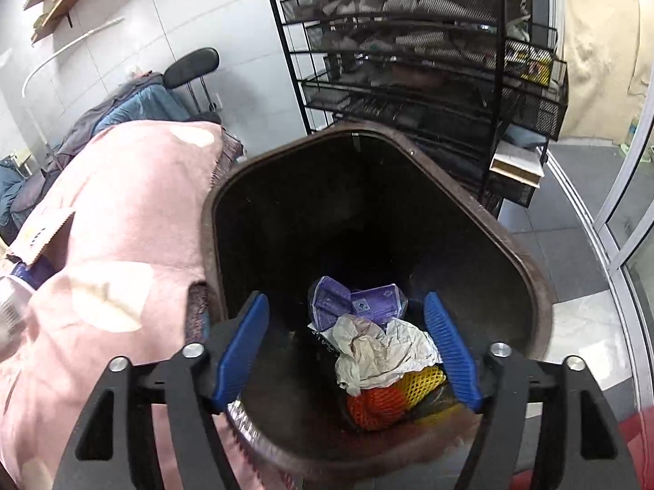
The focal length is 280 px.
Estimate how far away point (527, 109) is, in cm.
32.3
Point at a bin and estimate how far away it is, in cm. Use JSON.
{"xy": [350, 204], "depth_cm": 36.1}
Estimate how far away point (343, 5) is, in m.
0.393
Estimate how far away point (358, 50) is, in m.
0.446
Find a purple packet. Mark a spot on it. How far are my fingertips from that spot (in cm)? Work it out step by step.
Where the fingertips would meet: at (348, 301), depth ~ 12.9 cm
Purple packet: at (385, 303), depth ~ 41.1 cm
Ahead = object depth - fingertip depth = 41.1 - 12.9 = 28.2 cm
Right of the fingertips ~ 5.9 cm
Down from the fingertips ~ 8.3 cm
Distance = sqrt(ahead**2 + right**2 + down**2) = sqrt(28.2**2 + 5.9**2 + 8.3**2) = 30.0 cm
